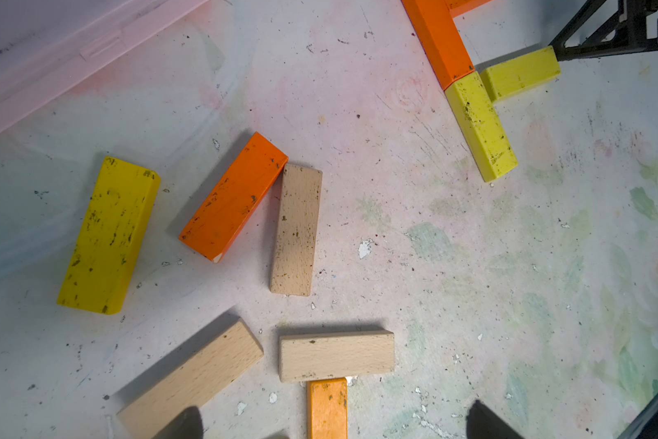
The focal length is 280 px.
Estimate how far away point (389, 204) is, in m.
0.24
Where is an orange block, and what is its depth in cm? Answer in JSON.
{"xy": [221, 217], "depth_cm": 18.8}
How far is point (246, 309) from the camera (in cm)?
20.4
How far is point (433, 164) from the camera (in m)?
0.25
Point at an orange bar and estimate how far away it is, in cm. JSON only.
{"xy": [431, 31], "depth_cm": 23.6}
